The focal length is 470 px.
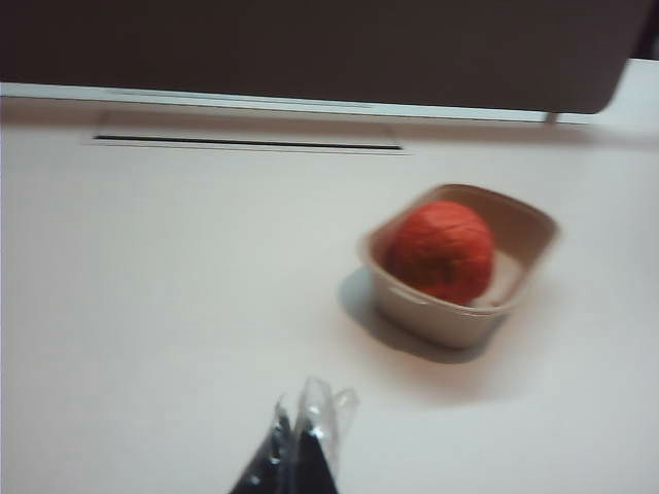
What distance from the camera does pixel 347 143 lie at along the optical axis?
0.622 meters

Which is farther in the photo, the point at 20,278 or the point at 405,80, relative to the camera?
the point at 405,80

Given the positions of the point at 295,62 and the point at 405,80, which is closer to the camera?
the point at 295,62

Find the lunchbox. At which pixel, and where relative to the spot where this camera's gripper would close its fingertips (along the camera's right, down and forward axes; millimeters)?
(535, 220), offset (179, -62, 308)

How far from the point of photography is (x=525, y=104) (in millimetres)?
771

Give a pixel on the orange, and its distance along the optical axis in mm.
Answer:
[442,250], 312 mm

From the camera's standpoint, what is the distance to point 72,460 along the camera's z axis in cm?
22.5

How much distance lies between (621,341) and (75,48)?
0.681 metres

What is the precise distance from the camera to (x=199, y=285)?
1.130 feet

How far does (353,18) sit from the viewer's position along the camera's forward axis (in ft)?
2.096

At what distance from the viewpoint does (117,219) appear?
1.332 feet

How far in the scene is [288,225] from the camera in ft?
1.409

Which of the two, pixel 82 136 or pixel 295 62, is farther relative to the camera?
pixel 295 62

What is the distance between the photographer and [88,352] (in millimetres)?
282

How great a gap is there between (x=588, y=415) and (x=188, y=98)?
2.036ft

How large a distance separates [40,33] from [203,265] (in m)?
0.440

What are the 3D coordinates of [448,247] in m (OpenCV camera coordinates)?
(0.073, -0.001, 0.310)

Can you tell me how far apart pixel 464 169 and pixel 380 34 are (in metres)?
0.233

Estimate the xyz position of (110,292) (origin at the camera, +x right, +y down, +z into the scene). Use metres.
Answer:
(-0.159, 0.031, 0.328)
